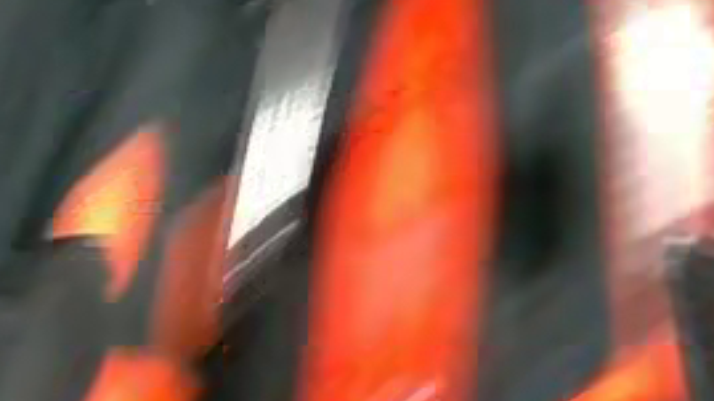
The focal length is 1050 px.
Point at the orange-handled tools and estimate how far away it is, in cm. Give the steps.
Location: (388, 269)
Endpoints: (313, 267), (484, 287)
Span in the image = √((484 - 313)² + (287 - 267)²) = 172 px
Physical span ≈ 2.5 cm
Depth = focal length × physical span / span in the image = 1050 × 2.5 / 172 = 15.3 cm
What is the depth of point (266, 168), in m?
0.161
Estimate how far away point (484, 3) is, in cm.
17.8
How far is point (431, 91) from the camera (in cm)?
16.7
